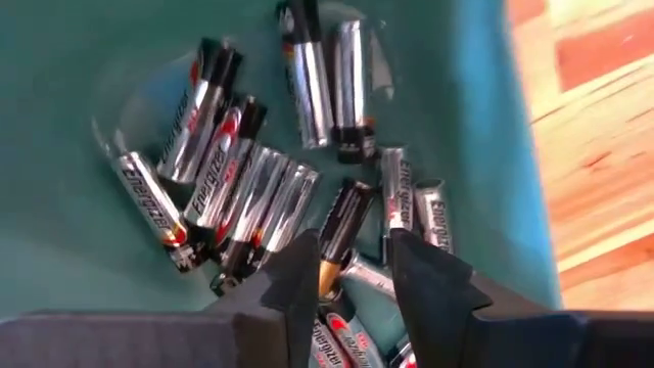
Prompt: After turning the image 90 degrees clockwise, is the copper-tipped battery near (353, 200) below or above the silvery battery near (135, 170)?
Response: below

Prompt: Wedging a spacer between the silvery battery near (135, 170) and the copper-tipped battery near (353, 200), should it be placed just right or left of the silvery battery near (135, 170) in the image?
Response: right

